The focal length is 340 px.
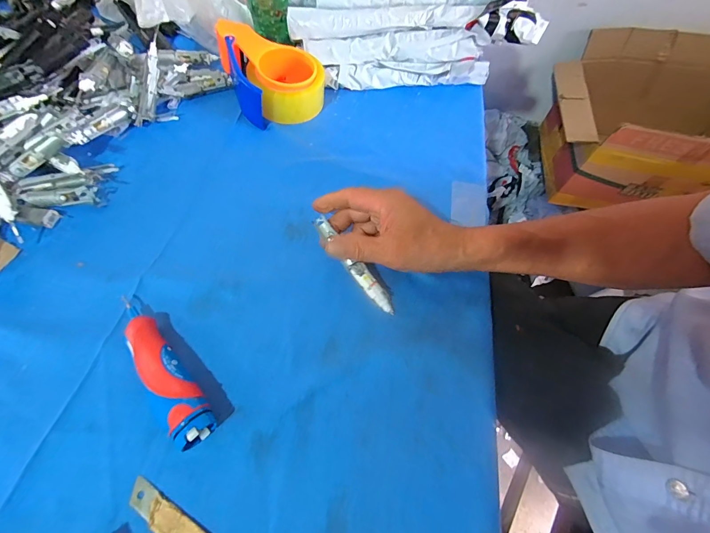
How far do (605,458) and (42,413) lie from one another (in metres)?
0.510

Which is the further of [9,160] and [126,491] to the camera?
[9,160]

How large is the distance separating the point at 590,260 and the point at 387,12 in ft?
1.389

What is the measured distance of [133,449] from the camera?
0.288 m

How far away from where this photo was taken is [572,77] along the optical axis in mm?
776

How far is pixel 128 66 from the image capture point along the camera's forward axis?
1.589 ft

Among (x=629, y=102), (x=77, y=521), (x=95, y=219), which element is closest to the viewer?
(x=77, y=521)

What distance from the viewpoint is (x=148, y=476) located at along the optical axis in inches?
10.94

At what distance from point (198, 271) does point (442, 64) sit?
445mm

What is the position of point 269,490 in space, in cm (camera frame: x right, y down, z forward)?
(-6.9, 18.0, 27.4)

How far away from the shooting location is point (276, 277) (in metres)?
0.362

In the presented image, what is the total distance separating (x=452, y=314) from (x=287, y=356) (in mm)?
168

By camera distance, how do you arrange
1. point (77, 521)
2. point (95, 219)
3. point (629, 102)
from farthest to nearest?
point (629, 102)
point (95, 219)
point (77, 521)

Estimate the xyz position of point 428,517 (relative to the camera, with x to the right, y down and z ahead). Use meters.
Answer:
(0.058, 0.197, 0.269)

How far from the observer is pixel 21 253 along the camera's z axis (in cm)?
36.9

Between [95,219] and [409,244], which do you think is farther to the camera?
[95,219]

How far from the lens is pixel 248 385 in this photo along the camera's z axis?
31.1 centimetres

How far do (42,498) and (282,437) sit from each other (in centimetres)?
18.7

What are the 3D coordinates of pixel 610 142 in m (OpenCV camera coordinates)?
(0.508, -0.247, 0.680)

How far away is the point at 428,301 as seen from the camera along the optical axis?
35.6 centimetres

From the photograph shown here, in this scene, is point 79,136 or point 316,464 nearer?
point 316,464

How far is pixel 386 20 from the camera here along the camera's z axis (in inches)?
18.92

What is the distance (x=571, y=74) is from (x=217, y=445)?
0.978 meters
